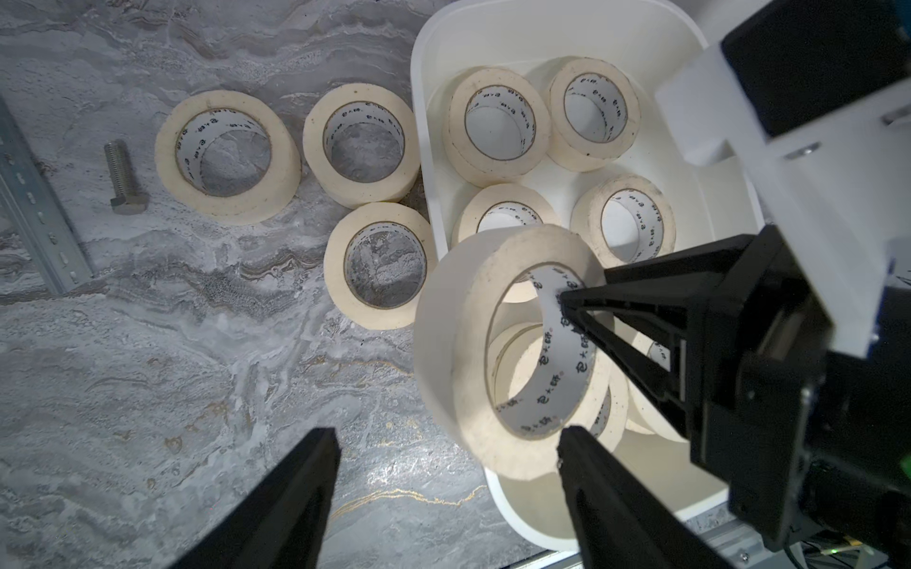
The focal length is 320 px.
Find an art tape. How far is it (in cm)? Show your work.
Location: (456, 133)
Edges: (492, 184), (507, 69)
Apparent span = √((507 − 492)² + (184 − 69)²) = 116 px
True span ≈ 12.1 cm
Depth = focal length × true span ÷ apparent span = 320 × 12.1 ÷ 116 = 33.4 cm
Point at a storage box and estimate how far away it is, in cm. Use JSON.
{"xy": [543, 30], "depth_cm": 34.2}
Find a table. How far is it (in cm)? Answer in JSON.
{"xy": [147, 369], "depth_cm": 29.4}
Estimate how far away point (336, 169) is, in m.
0.315
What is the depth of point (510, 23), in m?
0.325
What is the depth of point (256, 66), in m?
0.343
